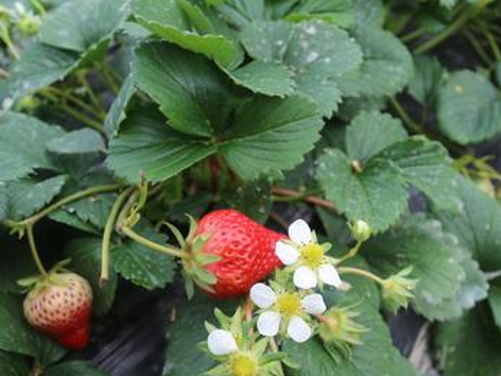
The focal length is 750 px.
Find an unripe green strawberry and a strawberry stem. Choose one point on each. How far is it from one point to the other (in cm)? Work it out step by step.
Unripe green strawberry: at (61, 308), depth ≈ 31.4 cm
Strawberry stem: at (67, 201), depth ≈ 32.7 cm
Gap across the image ≈ 4.6 cm
Depth gap = 32.7 - 31.4 = 1.3 cm
Straight-line distance = √(gap across the image² + depth gap²) = √(4.6² + 1.3²) = 4.8 cm
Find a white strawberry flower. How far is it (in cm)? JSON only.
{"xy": [285, 311], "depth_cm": 27.5}
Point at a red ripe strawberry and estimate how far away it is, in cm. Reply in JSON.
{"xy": [236, 252], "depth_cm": 29.1}
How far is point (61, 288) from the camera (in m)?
0.314
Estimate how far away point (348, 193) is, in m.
0.347
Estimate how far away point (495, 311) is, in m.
0.433
